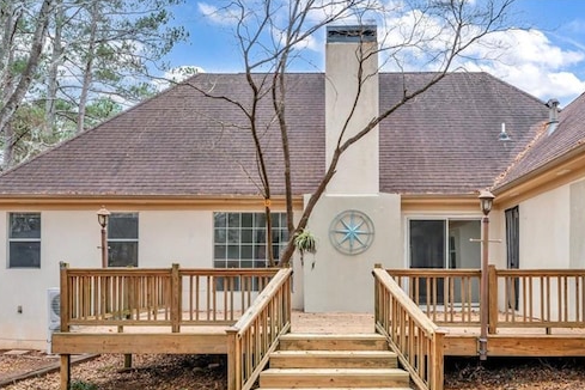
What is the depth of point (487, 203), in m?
6.301
